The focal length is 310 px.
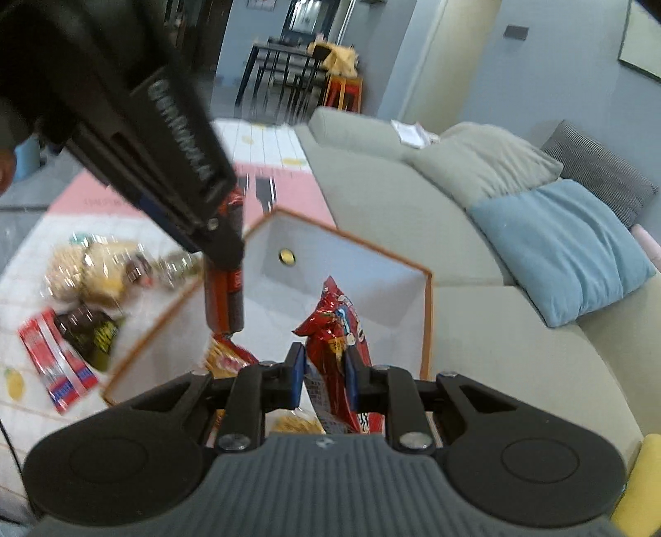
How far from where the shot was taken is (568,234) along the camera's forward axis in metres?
0.568

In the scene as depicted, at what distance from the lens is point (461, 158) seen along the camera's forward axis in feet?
2.967

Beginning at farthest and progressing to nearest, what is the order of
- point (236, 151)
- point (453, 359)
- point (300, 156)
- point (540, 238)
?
point (300, 156) → point (236, 151) → point (540, 238) → point (453, 359)

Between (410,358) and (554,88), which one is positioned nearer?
(410,358)

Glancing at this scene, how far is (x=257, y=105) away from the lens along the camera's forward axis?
3.052 metres

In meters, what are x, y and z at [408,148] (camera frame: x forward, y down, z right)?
(1.136, -0.525, 0.331)

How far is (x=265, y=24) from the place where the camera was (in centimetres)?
338.1

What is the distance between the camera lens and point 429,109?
234.9 centimetres

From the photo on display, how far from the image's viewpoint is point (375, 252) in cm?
35.4

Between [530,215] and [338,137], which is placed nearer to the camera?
[530,215]

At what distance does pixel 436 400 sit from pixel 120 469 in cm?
8.5

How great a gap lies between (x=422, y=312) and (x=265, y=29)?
4.976m

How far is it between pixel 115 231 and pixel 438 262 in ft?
1.937

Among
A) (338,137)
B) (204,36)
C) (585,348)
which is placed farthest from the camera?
(204,36)

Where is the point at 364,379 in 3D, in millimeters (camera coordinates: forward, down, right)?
(96, 32, 12)

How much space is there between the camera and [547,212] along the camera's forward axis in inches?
25.34

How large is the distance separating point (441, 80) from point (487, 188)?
2066 millimetres

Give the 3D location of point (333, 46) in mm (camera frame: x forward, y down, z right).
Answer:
(2428, -2298, 70)

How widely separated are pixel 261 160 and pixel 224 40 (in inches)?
176.28

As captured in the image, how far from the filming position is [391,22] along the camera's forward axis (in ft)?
6.736

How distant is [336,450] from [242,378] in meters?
0.041

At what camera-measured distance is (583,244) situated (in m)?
0.538

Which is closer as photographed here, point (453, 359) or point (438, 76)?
point (453, 359)
